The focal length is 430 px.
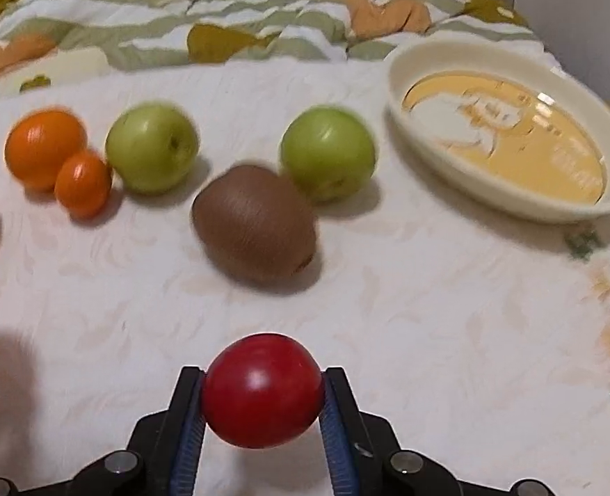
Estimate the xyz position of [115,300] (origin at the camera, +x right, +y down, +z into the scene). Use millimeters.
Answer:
(-96, 26, 200)

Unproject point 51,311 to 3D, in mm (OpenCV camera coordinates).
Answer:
(-132, 32, 194)

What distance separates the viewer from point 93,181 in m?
0.217

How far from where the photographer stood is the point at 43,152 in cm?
22.3

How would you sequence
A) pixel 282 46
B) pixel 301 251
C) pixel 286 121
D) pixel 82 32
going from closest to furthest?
pixel 301 251 → pixel 286 121 → pixel 282 46 → pixel 82 32

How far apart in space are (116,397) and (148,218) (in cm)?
10.7

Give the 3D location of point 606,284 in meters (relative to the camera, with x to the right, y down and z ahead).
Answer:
(0.183, 0.018, 0.211)

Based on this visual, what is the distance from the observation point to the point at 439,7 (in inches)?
33.60

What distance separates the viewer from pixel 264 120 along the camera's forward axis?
290 mm

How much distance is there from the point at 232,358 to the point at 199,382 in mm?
12

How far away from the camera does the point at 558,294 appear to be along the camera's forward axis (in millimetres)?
206

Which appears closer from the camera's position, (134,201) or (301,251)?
(301,251)

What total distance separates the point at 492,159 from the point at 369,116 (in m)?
0.092

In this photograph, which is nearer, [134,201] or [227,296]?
[227,296]

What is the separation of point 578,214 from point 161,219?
0.235m

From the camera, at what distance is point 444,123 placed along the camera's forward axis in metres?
0.283

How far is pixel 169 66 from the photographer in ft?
2.263

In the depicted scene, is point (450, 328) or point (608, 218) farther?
point (608, 218)

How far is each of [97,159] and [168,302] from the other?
97 mm

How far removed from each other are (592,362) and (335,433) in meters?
0.171

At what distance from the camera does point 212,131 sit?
28.3 cm

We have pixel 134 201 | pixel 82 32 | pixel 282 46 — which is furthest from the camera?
pixel 82 32

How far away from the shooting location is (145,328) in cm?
19.1
